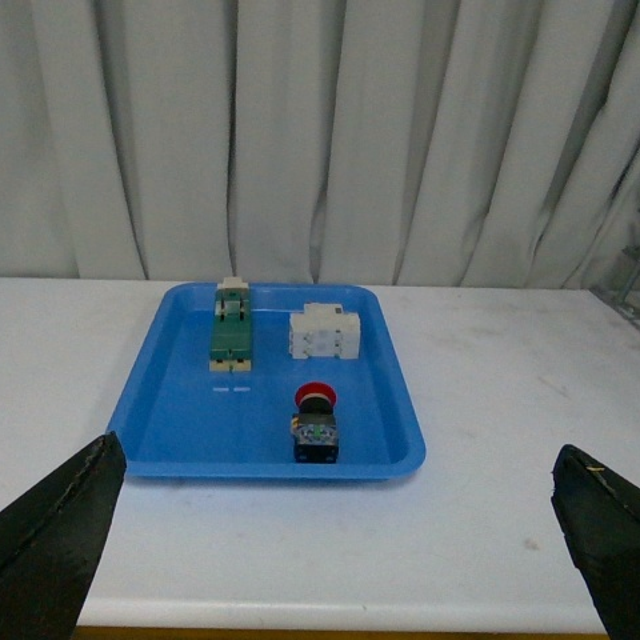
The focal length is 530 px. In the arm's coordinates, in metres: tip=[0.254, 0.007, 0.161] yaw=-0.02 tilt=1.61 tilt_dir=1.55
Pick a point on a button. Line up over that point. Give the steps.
Button: at (315, 424)
Going straight down, the gripper lands: below the image
Offset right in the image ≈ 0.024 m
Offset up in the image ≈ 0.280 m
Image right, in the arm's axes = (cos(yaw), sin(yaw)) = (cos(-0.02), sin(-0.02)) = (1.000, -0.020)
Image up, in the arm's axes = (-sin(yaw), cos(yaw)) = (0.020, 1.000)
Move = offset right × image right + offset up × image up = 0.024 × (1.000, -0.020) + 0.280 × (0.020, 1.000) = (0.030, 0.280) m
Target = tip + move = (0.254, 0.007) + (0.030, 0.280) = (0.284, 0.287) m
Length of the move = √(0.030² + 0.280²) = 0.282 m
Lined up to begin with (within 0.02 m)? 0.282 ≥ 0.02, so no
